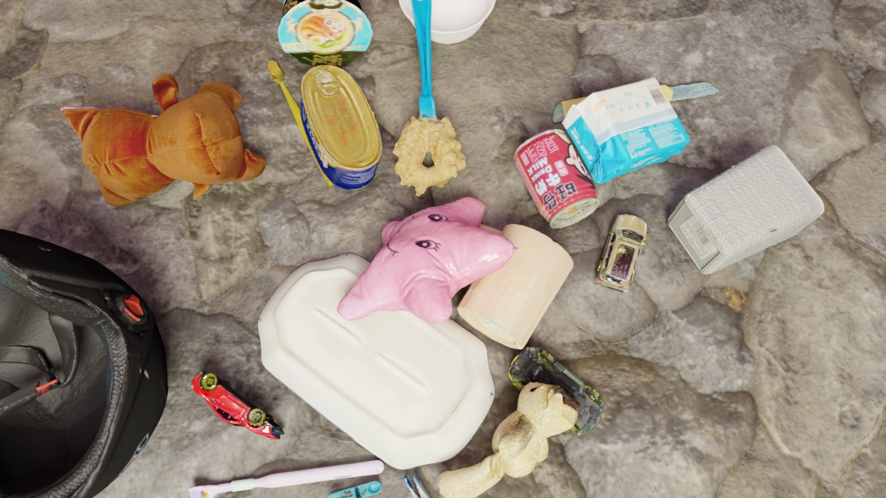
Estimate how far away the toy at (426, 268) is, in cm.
64.5
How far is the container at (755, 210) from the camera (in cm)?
68.3
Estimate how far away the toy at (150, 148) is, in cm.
70.7
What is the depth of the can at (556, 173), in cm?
71.0
